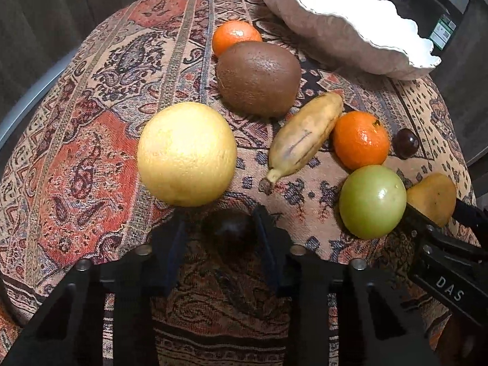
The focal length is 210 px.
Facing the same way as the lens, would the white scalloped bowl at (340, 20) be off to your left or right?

Right

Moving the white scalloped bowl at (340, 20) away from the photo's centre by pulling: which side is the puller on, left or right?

Right

